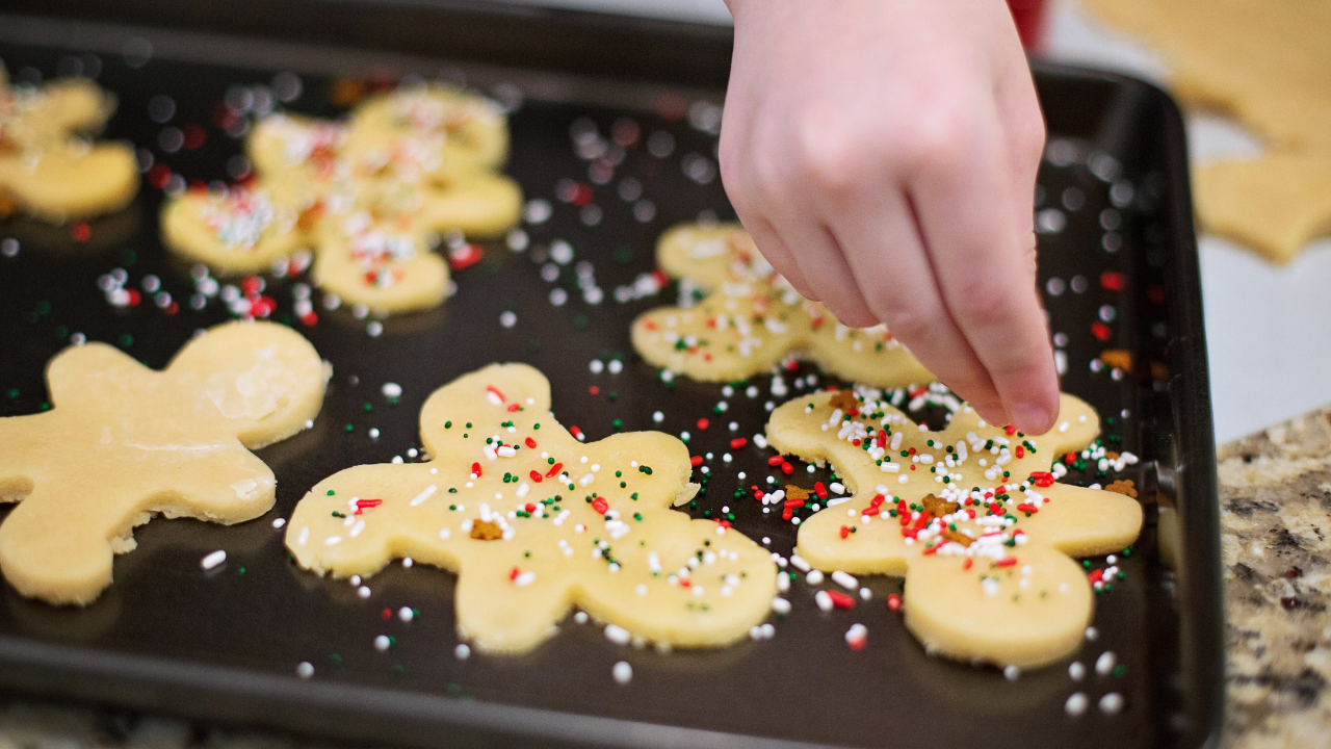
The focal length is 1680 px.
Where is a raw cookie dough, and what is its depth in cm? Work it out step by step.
Pixel: (542, 524)
Edge pixels: (318, 484), (774, 576)
Size in the image = √((774 - 318)² + (576 - 484)²) = 465 px
True size ≈ 8.8 cm
Depth = focal length · true size / size in the image = 1680 · 8.8 / 465 = 31.8 cm
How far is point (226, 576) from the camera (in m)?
0.313
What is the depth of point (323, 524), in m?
0.318
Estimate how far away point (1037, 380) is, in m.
0.300
